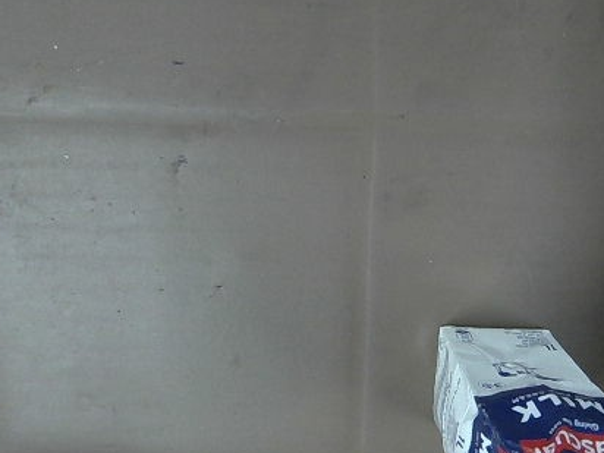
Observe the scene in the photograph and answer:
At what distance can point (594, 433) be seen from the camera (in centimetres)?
29.2

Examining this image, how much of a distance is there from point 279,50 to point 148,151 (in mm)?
102

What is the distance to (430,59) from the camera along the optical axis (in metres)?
0.41

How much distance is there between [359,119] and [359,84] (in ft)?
0.07

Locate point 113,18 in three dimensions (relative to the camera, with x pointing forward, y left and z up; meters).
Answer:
(0.417, 0.112, 0.124)

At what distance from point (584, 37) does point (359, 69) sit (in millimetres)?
141

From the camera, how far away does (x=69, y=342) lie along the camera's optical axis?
457 millimetres

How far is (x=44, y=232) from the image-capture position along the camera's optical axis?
444mm

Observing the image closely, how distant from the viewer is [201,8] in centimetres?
41.4

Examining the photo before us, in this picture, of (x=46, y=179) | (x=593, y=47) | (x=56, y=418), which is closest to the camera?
(x=593, y=47)

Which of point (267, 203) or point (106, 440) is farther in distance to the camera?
point (106, 440)

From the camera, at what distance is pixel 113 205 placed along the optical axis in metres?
0.44

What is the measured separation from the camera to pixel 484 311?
0.44 m

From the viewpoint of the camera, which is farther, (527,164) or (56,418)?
(56,418)

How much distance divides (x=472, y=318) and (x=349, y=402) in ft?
0.33

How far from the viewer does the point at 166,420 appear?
18.29 inches

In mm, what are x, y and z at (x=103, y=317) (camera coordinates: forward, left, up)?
(453, 129, -59)

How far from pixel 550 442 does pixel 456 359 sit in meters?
0.11

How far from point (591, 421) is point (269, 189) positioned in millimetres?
232

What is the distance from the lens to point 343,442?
1.521 feet

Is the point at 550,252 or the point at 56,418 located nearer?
the point at 550,252

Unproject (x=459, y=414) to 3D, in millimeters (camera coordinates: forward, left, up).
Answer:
(365, -86, -103)

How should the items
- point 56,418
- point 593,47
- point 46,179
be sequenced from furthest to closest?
point 56,418, point 46,179, point 593,47
